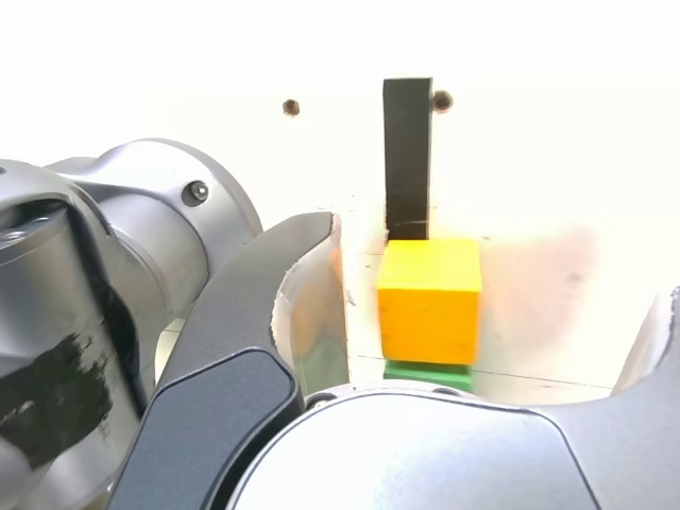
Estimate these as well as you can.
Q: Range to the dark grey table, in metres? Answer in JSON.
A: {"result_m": null}
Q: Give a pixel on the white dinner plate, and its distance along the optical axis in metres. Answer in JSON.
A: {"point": null, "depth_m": null}
Q: Could you estimate how far the thin black strip is from the camera, in metres? Answer in JSON.
A: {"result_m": 0.180}
Q: What's the distance from my viewpoint to the yellow cube, in metres? Answer in JSON.
A: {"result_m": 0.166}
Q: Work out how far the spot at (550,79) is from the spot at (318,190). Report lengths in metres. Answer in JSON.
A: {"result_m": 0.106}
Q: i need the depth for the spot at (299,196)
Report lengths in metres. Answer in JSON.
A: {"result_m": 0.203}
Q: Which of the green cube and the spot at (54,266) is at the front, depth-wise? Answer in JSON.
A: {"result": "spot at (54,266)"}
